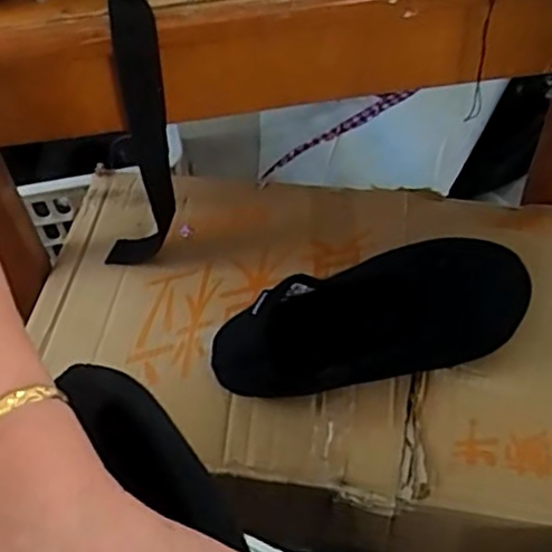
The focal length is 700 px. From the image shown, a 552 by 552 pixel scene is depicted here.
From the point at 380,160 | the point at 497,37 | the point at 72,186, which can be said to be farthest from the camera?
the point at 380,160

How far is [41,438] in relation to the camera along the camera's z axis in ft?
0.891

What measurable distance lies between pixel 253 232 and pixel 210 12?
0.862 feet

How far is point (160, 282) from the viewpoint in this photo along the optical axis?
2.175 feet

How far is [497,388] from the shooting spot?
0.589m

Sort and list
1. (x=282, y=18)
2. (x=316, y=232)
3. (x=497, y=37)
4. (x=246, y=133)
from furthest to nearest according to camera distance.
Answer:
(x=246, y=133)
(x=316, y=232)
(x=497, y=37)
(x=282, y=18)

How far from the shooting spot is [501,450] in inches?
22.52

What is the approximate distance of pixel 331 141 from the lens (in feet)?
3.335

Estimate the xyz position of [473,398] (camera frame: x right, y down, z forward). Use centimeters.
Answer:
(15.8, 9.7, 58.5)

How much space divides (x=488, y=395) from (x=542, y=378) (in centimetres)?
4.8

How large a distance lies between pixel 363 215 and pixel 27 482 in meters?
0.489

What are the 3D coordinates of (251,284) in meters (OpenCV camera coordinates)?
(-0.023, 0.007, 0.656)

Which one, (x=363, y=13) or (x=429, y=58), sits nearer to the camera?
(x=363, y=13)

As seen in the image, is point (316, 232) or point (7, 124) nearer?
point (7, 124)

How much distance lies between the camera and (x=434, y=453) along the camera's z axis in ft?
1.902

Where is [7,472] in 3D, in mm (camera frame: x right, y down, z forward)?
(-99, 71, 261)

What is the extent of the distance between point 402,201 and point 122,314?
0.982ft

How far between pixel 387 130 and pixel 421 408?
47.8 centimetres

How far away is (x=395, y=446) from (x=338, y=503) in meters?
0.064

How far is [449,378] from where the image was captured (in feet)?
1.944

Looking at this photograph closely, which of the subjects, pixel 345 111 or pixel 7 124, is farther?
pixel 345 111

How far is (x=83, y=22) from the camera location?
1.497 ft

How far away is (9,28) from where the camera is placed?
46.0 centimetres
